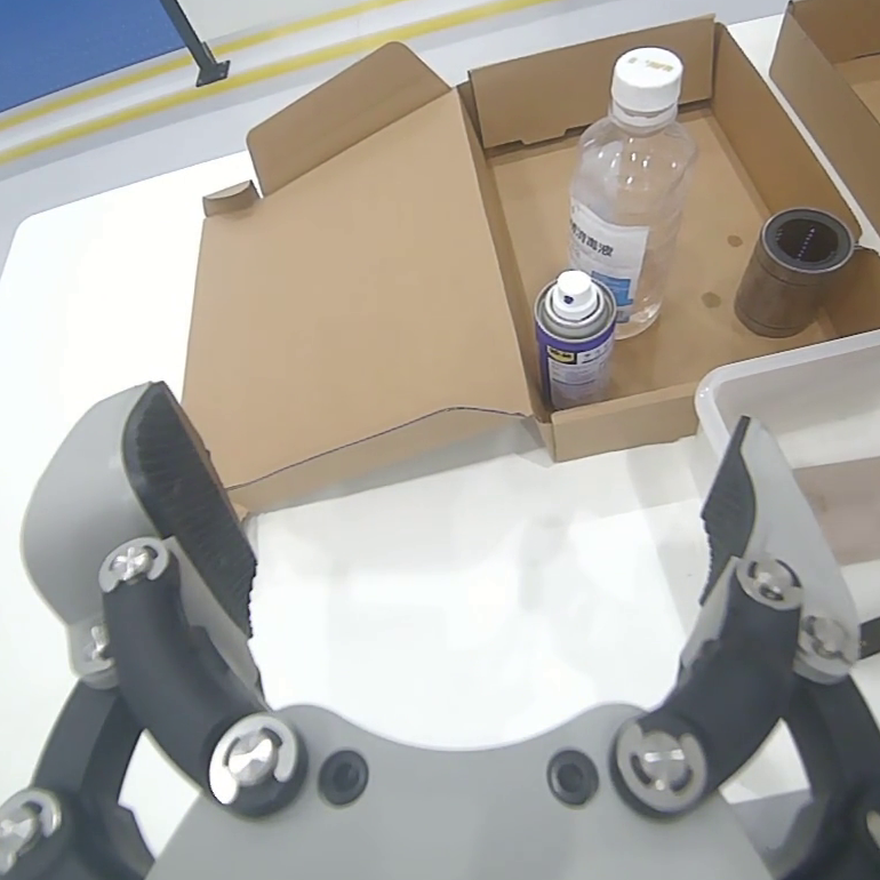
What's the real length of the black cylinder at (x=806, y=247), longest dimension? Say it as you would aloud.
Answer:
eight centimetres
What's the actual width across the black cylinder at (x=806, y=247)? Say it as you would aloud.
Answer:
five centimetres
Could you figure out which of the spray can at (x=573, y=310) and the black cylinder at (x=806, y=247) is farther away?
Answer:
the black cylinder
Judging from the image, how far is the spray can at (x=573, y=310) from the black cylinder at (x=806, y=247)? Say it as you would aloud.
Answer:
seventeen centimetres
